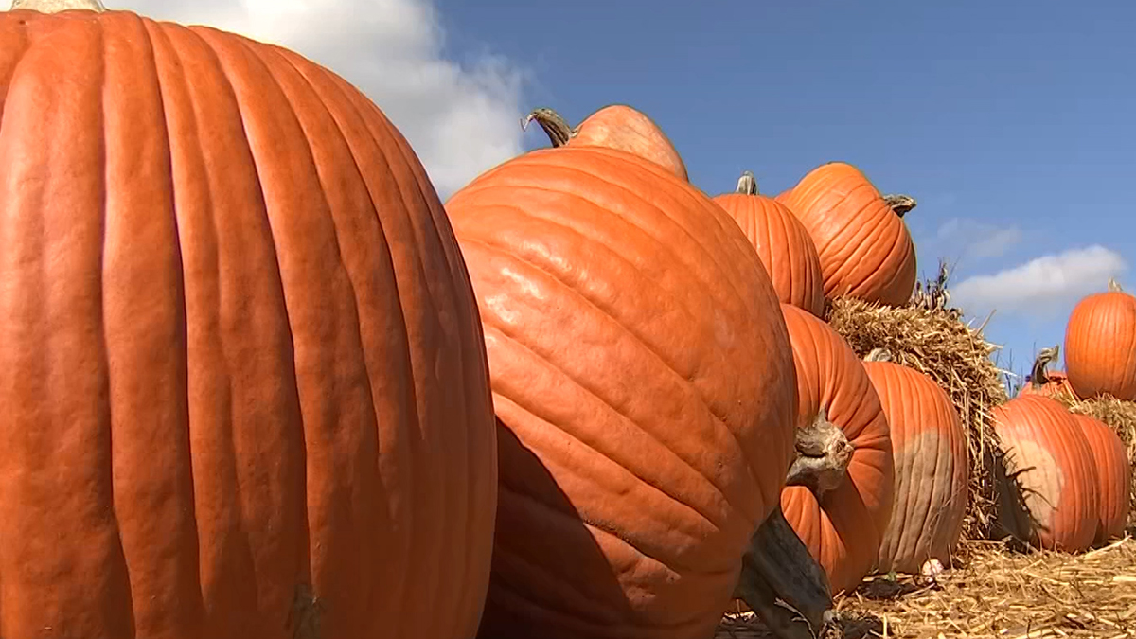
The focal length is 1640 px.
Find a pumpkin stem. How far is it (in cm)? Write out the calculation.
Location: (820, 456)
Opposite edges: (812, 492), (827, 411)
Span in the image = sqrt((827 - 812)^2 + (492 - 411)^2) = 82 px
Physical span ≈ 10.7 cm
Distance from the camera = focal length * physical span / span in the image = 1640 * 10.7 / 82 = 214.0 cm
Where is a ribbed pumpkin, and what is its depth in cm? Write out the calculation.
Location: (863, 472)
Opposite edges: (823, 322), (854, 586)
Span in the image = sqrt((854 - 823)^2 + (586 - 322)^2) = 266 px
Physical span ≈ 36.9 cm
Distance from the camera = focal length * physical span / span in the image = 1640 * 36.9 / 266 = 227.5 cm
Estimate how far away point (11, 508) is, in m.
1.29
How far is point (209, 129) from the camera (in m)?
1.39
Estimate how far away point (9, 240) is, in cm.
130.7
